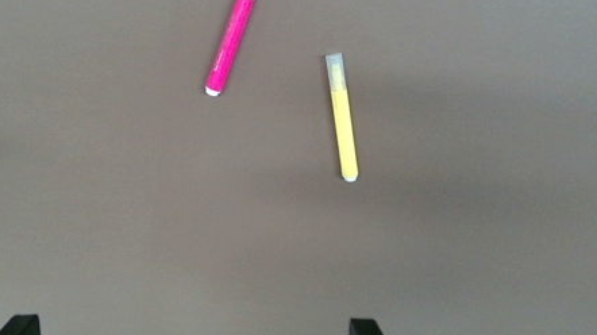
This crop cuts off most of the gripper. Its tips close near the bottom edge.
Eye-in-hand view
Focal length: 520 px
[INFO] the magenta pen seen at column 241, row 11 left-right relation to gripper: right
[INFO] the slim yellow marker pen seen at column 334, row 58 left or right of hand: right
[INFO] wrist image vertical delta from the tool axis to the slim yellow marker pen seen at column 334, row 58 (centimetres): 9.9 up
[INFO] the magenta pen seen at column 241, row 11 distance from lens (centimetres): 47.9
[INFO] the slim yellow marker pen seen at column 334, row 58 along-axis offset from fingertips (centimetres): 34.8
